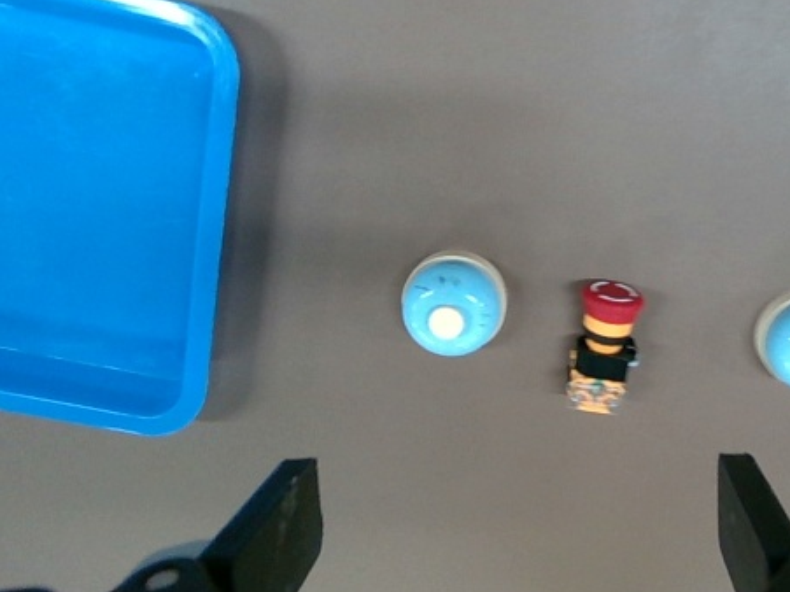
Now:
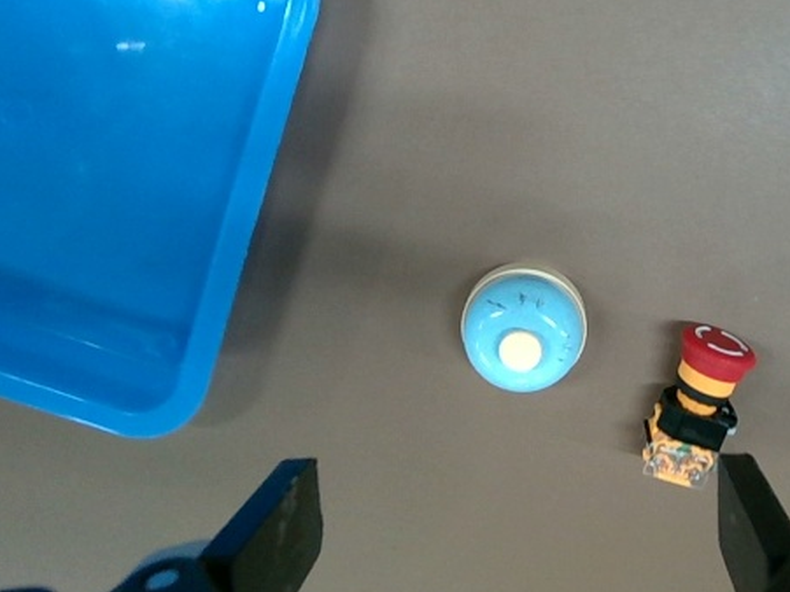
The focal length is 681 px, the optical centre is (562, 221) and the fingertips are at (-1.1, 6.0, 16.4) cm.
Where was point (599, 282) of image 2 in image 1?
[511, 257]
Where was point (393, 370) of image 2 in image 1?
[355, 353]
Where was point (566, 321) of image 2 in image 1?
[482, 293]
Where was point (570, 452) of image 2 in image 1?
[509, 400]
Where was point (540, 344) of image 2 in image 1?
[461, 315]
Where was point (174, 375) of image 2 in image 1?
[178, 382]
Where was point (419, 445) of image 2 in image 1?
[386, 412]
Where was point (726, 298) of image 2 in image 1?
[618, 255]
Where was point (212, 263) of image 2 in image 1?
[191, 286]
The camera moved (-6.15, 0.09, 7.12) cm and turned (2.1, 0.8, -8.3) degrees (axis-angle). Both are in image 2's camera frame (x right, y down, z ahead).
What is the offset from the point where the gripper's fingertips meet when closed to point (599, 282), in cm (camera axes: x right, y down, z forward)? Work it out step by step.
Match in image 1: (511, 257)
Lens distortion: small
Corrected for the turn = (511, 257) rotated by (-2.1, -0.8, 8.3) degrees = (495, 274)
Shift in x = 495 - 599 = -104 px
Pixels from centre = 495 - 562 = -67 px
Depth = (focal length × move right - pixels from centre × move ahead) / shift = (681 × (-6.15) - (-67) × 7.12) / (-104) = (-4188.15 - (-477.04)) / (-104) = -3711.11 / (-104) = 35.7 cm
Right of the camera = (x - centre x) × depth / focal length = (599 - 562) × 35.7 / 681 = 1.9 cm
Down from the camera = (y - centre y) × depth / focal length = (282 - 221) × 35.7 / 681 = 3.2 cm
From the fingertips = (right, down, depth) - fingertips = (1.9, 3.2, 35.7) - (-1.1, 6.0, 16.4) = (3.0, -2.8, 19.3) cm
Would closing now pinch that exact spot? no
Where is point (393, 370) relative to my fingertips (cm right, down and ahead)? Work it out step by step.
Match in image 1: (355, 353)
Lens distortion: small
Corrected for the turn = (355, 353) rotated by (-2.1, -0.8, 8.3) degrees = (324, 347)
Shift in x = 324 - 393 = -69 px
Pixels from centre = 324 - 562 = -238 px
Depth = (focal length × move right - pixels from centre × move ahead) / shift = (681 × (-6.15) - (-238) × 7.12) / (-69) = (-4188.15 - (-1694.56)) / (-69) = -2493.59 / (-69) = 36.1 cm
Right of the camera = (x - centre x) × depth / focal length = (393 - 562) × 36.1 / 681 = -9.0 cm
Down from the camera = (y - centre y) × depth / focal length = (370 - 221) × 36.1 / 681 = 7.9 cm
From the fingertips = (right, down, depth) - fingertips = (-9.0, 7.9, 36.1) - (-1.1, 6.0, 16.4) = (-7.9, 1.9, 19.7) cm
Would closing now pinch that exact spot? no
